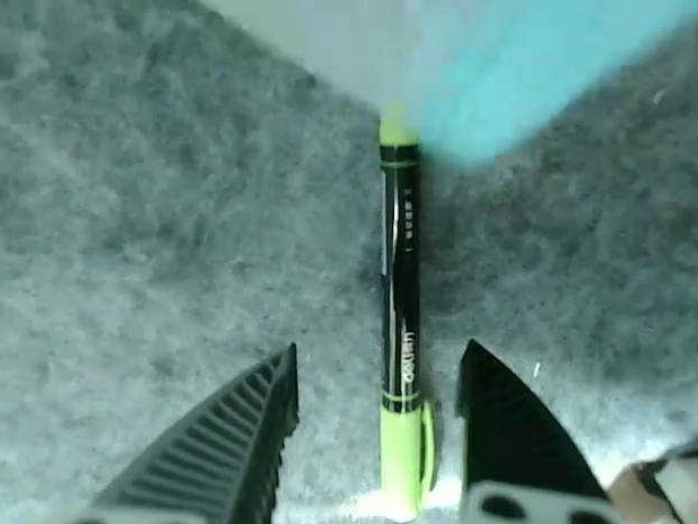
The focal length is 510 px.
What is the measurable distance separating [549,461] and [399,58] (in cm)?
9.5

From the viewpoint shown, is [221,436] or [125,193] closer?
[221,436]

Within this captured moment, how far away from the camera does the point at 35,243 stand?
0.149 m

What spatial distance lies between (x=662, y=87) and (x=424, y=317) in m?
0.084

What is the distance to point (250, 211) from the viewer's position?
142mm

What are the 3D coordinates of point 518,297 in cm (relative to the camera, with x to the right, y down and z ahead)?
(4.9, 1.0, 14.6)

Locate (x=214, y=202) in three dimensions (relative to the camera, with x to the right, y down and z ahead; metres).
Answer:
(-0.037, -0.016, 0.142)

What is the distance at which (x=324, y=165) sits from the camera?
136 millimetres

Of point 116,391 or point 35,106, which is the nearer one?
point 35,106

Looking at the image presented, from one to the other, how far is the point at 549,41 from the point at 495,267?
0.058m

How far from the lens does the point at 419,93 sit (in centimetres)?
12.9

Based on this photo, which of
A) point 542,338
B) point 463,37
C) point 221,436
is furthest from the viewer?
point 542,338

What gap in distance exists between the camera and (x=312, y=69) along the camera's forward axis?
128 millimetres

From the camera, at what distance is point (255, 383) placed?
109 mm

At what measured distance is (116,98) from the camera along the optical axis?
0.437ft

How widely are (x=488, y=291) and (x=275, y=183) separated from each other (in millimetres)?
68

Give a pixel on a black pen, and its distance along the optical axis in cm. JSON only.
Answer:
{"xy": [402, 332], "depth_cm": 14.3}

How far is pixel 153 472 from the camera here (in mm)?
83
